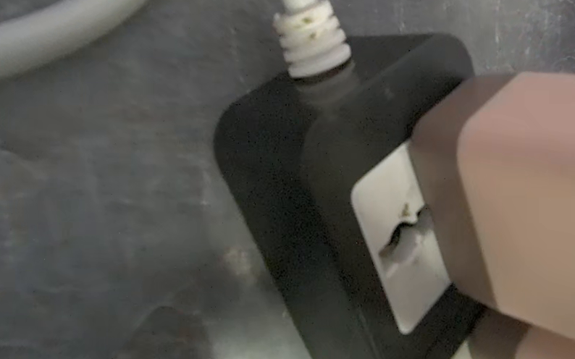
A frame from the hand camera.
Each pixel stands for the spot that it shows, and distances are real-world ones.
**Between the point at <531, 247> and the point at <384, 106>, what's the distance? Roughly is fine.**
about 0.03 m

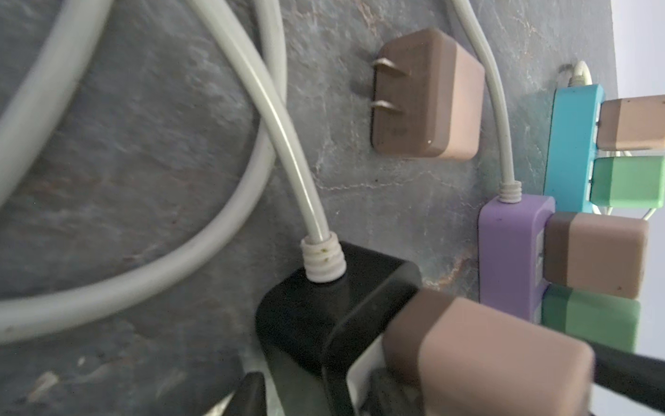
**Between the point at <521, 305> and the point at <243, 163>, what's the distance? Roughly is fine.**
about 0.20 m

